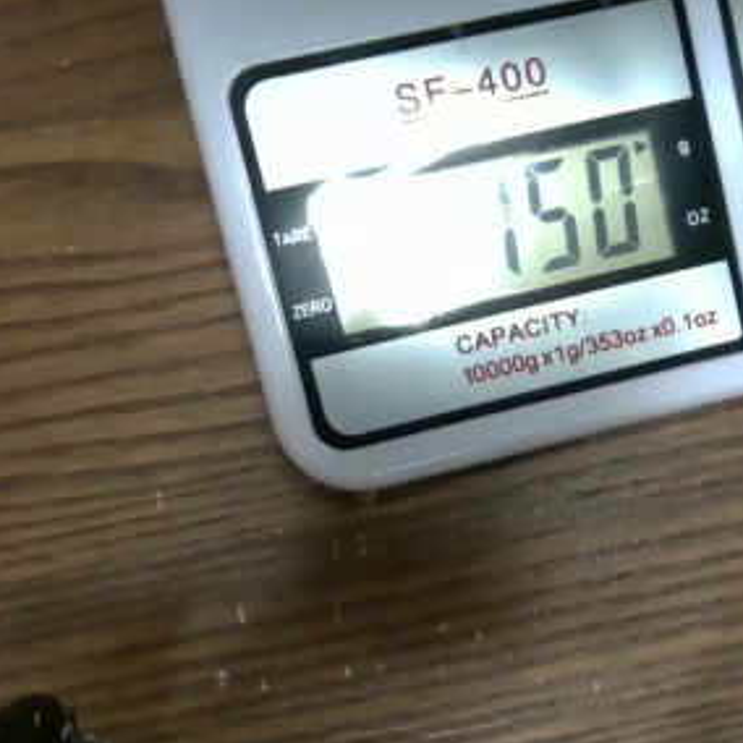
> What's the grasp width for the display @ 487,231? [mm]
20 mm
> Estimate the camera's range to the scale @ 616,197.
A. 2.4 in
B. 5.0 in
B
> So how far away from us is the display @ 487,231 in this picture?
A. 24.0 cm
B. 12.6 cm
B
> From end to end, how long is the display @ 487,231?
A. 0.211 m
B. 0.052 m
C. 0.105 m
B
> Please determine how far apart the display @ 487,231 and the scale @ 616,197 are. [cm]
2.0 cm
